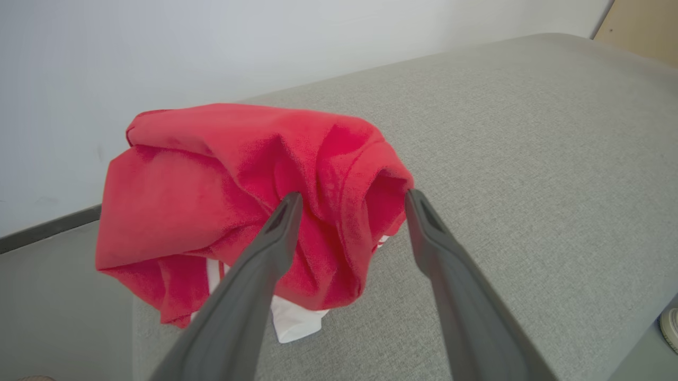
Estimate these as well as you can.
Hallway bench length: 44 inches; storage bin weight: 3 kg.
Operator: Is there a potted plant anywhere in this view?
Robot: No, there is no potted plant in view.
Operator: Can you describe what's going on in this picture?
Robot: A crumpled piece of red fabric lies on a grey speckled surface, with some white material peeking out from under it. Two dark gripper fingers reach in from the bottom of the view. A pale wall stands behind the surface.
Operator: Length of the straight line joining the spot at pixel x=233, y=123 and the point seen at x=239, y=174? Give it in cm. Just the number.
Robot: 3.2
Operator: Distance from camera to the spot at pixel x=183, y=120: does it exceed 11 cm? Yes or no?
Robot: Yes
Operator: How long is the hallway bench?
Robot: 44 inches
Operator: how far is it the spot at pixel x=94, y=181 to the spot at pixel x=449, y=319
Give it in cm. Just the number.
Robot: 89.5
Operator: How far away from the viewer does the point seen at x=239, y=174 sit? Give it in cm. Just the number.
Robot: 11.5
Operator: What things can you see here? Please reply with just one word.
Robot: Fabric
